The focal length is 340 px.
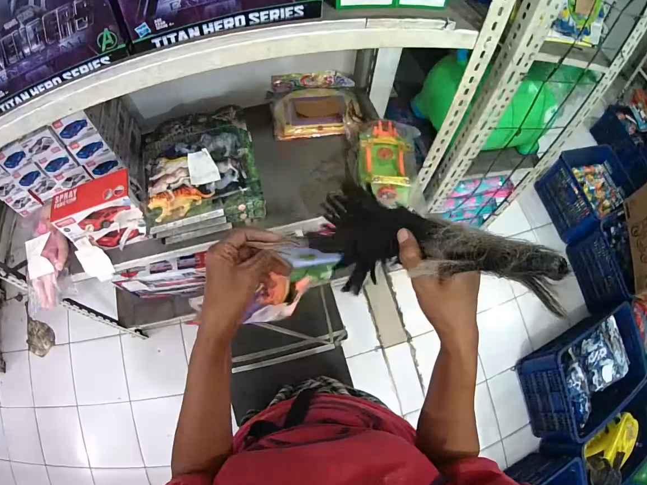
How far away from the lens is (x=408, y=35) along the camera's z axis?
0.338 meters

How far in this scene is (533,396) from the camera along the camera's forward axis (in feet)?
4.070

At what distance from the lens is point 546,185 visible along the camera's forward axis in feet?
5.665

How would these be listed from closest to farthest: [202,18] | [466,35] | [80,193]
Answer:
1. [202,18]
2. [466,35]
3. [80,193]

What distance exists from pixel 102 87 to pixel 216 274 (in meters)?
0.237

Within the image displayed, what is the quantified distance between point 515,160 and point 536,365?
93.0 cm

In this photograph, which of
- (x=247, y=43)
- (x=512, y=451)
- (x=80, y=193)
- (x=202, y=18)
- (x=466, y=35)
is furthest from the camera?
(x=512, y=451)

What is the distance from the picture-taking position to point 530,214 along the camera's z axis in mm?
1736

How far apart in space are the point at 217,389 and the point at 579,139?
8.297ft

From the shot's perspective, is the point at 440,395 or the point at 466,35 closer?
the point at 440,395

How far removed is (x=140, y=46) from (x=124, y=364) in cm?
144.3

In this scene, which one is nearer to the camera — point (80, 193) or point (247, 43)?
point (247, 43)

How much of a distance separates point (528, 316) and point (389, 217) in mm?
1542

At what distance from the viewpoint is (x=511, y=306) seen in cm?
151.2

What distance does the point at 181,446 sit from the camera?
1.011ft

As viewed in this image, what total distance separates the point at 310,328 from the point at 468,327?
806 millimetres

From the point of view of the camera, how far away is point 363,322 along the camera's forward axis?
1.335 metres

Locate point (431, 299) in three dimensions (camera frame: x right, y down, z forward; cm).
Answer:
(8.9, 4.7, 27.0)

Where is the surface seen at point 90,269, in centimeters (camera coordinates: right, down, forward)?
(-53.0, 6.2, 64.9)

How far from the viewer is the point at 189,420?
312mm

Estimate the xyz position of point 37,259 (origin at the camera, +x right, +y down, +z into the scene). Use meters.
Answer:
(-0.661, 0.041, 0.587)

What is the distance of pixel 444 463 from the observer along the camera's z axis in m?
0.283
